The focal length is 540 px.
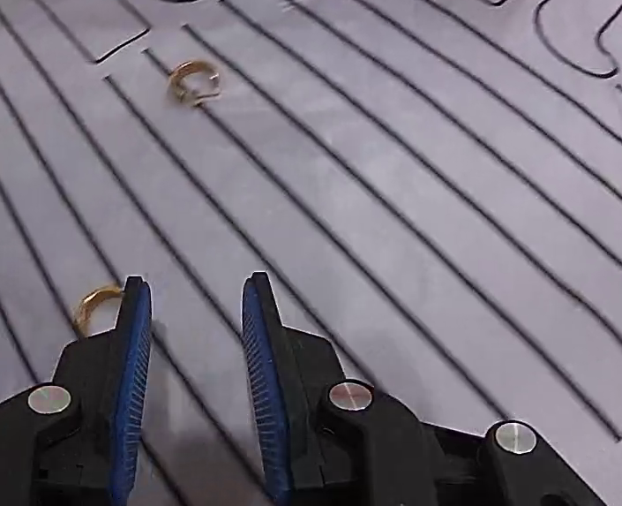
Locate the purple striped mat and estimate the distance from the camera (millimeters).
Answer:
(456,185), 156 millimeters

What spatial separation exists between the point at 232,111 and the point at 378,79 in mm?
50

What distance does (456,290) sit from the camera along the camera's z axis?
0.471 feet

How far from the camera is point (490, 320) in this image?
0.456ft

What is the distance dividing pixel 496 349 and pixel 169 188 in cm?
10.6

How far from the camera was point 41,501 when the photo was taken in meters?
0.062

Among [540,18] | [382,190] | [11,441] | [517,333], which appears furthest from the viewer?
[540,18]

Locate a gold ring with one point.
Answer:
(191,81)

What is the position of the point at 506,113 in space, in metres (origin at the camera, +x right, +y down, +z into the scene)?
(0.064, -0.042, 0.165)

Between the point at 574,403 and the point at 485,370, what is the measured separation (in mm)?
27

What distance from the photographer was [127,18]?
19.7cm

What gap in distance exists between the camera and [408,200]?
155 millimetres

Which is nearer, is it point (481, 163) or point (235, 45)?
point (481, 163)

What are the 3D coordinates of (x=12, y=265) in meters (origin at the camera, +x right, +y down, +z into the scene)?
(-0.093, 0.006, 0.154)

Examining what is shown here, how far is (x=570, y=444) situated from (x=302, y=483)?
0.087m

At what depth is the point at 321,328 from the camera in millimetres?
143

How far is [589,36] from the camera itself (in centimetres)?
17.4

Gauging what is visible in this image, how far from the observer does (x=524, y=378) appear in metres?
0.132

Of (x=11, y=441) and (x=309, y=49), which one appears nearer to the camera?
(x=11, y=441)
